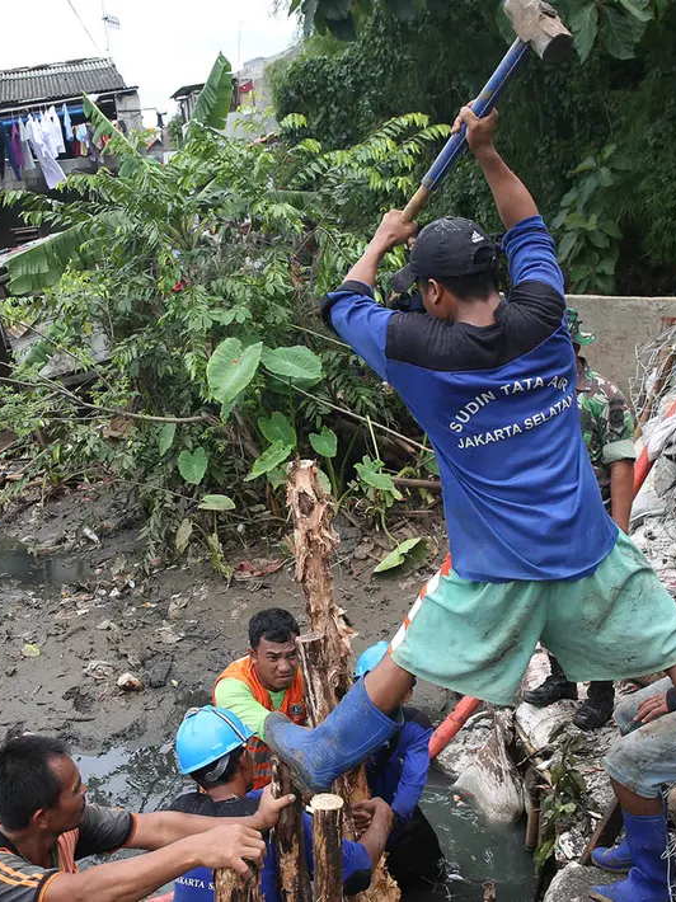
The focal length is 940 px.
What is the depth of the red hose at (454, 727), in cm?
425.8
